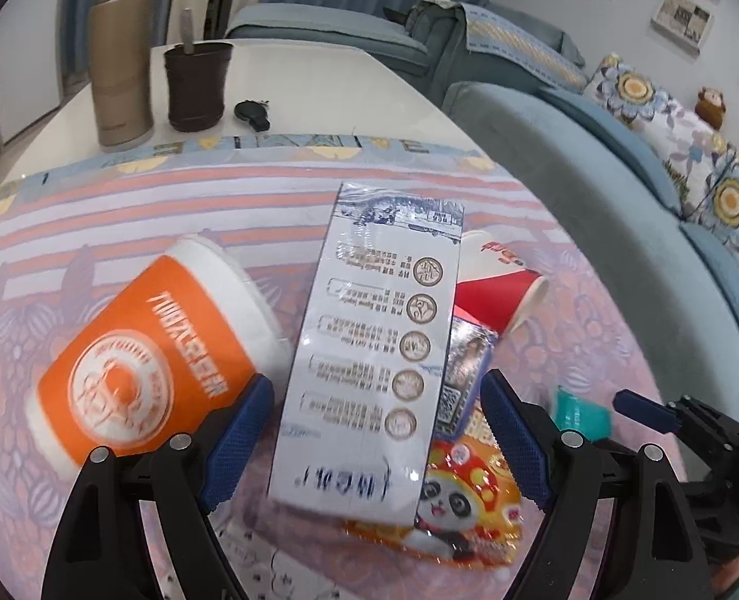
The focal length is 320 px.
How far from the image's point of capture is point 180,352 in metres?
0.094

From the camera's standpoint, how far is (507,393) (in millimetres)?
94

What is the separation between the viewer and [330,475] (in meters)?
0.096

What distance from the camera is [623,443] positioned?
0.575 feet

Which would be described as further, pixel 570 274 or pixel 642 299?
pixel 642 299

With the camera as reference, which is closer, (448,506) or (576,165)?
(448,506)

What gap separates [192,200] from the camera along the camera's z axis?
204 millimetres

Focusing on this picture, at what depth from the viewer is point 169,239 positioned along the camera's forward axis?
0.180 metres

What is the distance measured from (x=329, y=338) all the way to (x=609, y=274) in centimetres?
65.8

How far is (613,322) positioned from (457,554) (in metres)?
0.273

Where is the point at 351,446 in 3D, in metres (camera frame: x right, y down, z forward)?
(-0.006, 0.050, 0.100)

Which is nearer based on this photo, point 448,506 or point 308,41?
point 448,506

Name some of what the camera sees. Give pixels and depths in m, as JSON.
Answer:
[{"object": "red paper cup", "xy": [501, 288], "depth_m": 0.180}, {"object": "orange paper cup", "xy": [147, 359], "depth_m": 0.087}, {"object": "panda snack wrapper", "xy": [459, 508], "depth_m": 0.129}]

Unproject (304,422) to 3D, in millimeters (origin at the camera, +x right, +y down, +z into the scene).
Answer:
(-22, 42, 102)

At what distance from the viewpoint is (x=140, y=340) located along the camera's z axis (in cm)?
8.6

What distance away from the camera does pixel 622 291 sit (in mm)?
491

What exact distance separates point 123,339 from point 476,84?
1.040 meters

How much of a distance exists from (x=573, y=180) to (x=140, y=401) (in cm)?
77.0
